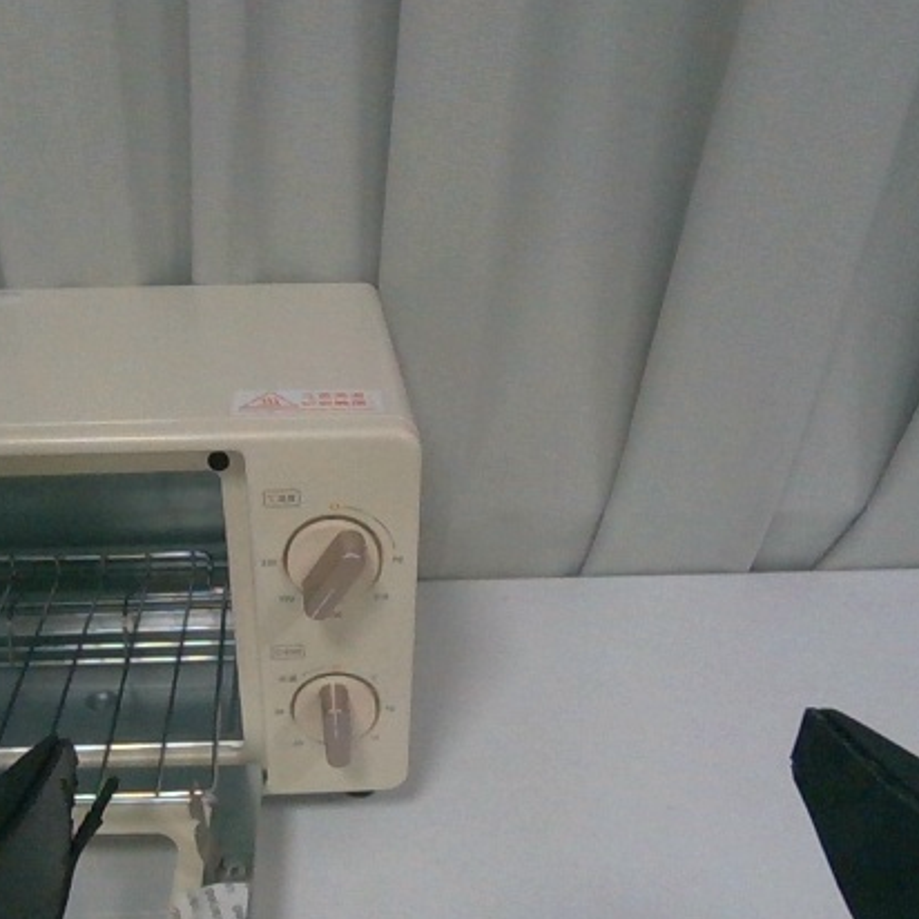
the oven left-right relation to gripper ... left
